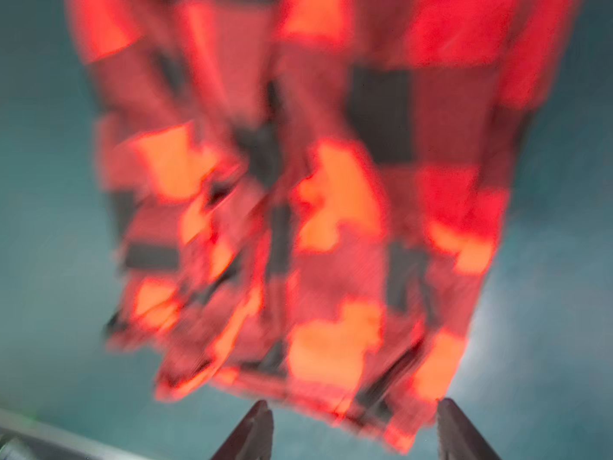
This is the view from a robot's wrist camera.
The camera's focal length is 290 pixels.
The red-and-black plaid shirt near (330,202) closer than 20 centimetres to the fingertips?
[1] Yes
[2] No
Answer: [1] Yes
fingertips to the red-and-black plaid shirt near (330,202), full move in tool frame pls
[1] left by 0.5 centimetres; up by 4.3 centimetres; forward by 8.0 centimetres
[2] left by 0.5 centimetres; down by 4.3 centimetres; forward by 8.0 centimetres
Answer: [1] left by 0.5 centimetres; up by 4.3 centimetres; forward by 8.0 centimetres
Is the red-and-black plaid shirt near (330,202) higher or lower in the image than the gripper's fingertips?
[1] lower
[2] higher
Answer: [2] higher
